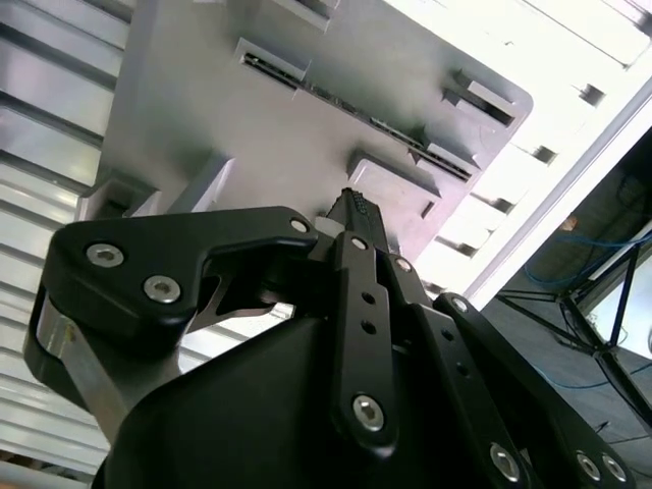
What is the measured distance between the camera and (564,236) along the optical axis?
1.192 meters

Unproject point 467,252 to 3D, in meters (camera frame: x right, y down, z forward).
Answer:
(0.102, 0.008, 0.290)

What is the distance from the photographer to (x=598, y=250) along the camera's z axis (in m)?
1.198

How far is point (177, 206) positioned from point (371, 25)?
0.135 metres

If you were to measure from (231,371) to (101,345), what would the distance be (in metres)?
0.025

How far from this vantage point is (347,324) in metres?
0.084

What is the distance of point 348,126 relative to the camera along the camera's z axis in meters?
0.237

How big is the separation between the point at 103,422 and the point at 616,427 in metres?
2.264

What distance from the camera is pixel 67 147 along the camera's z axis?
0.257 meters

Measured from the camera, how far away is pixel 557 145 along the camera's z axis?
0.801 feet

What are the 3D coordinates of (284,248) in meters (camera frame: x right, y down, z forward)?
(-0.011, 0.002, 0.109)

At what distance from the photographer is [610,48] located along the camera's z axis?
0.706 ft

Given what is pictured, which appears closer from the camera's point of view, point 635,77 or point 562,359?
point 635,77

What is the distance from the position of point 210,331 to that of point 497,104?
0.270 meters

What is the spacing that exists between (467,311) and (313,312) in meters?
0.048

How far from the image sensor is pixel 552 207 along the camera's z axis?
26.7 cm

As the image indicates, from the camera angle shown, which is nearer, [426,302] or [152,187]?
[426,302]

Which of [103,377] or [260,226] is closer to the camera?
[103,377]

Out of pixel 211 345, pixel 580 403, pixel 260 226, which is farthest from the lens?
pixel 580 403

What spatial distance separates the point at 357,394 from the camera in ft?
0.224

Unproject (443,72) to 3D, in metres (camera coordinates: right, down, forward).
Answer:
(0.065, -0.092, 0.219)

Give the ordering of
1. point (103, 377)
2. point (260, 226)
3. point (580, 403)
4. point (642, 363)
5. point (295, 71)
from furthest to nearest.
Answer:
point (580, 403), point (642, 363), point (295, 71), point (260, 226), point (103, 377)

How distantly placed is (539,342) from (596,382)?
0.371m
